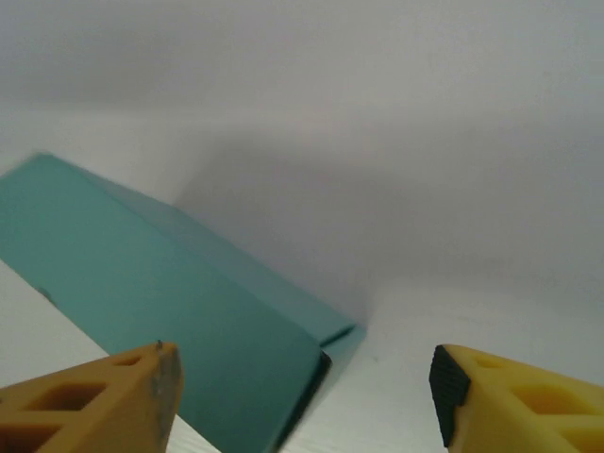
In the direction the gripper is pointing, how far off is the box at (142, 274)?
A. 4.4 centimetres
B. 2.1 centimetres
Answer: A
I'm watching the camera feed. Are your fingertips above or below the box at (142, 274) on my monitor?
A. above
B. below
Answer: B
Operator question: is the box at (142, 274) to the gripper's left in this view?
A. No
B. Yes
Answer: B
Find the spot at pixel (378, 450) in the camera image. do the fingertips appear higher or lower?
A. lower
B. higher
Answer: B
